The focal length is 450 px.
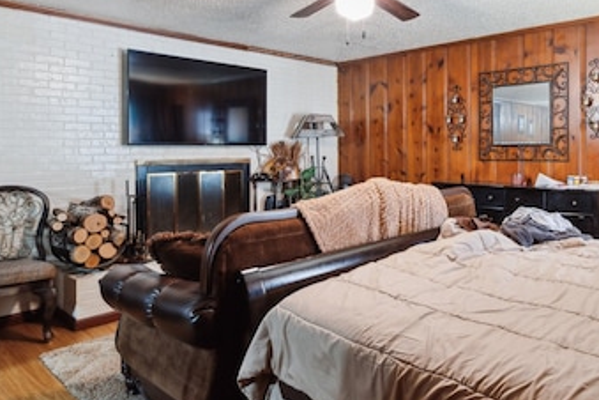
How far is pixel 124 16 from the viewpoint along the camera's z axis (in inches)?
164

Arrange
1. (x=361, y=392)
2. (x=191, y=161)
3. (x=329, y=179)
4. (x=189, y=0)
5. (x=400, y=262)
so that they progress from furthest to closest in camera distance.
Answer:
(x=329, y=179)
(x=191, y=161)
(x=189, y=0)
(x=400, y=262)
(x=361, y=392)

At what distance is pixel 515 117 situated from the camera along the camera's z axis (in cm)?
420

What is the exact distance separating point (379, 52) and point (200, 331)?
4.31 meters

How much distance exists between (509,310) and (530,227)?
1270mm

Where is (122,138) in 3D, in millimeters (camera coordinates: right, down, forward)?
(-1584, -601, 4490)

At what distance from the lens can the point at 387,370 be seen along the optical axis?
1.30 m

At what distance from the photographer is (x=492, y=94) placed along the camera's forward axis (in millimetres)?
4358

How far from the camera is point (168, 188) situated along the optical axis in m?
4.75

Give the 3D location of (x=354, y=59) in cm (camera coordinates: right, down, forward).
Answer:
(75, -187, 574)

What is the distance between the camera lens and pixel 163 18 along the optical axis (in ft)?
13.7

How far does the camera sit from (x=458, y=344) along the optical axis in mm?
1250

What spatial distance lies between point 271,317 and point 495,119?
11.8 ft

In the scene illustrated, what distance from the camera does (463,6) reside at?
338cm

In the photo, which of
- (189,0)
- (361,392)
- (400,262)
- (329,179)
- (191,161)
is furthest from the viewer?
(329,179)

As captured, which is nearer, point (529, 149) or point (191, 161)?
point (529, 149)

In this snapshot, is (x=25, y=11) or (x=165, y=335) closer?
(x=165, y=335)

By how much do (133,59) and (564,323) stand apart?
4.20m

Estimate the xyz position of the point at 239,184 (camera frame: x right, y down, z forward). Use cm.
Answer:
(-63, -20, 529)

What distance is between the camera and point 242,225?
1.97 meters

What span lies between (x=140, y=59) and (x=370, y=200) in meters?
3.07

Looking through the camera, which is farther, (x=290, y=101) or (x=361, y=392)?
(x=290, y=101)

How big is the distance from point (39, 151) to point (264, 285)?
306cm
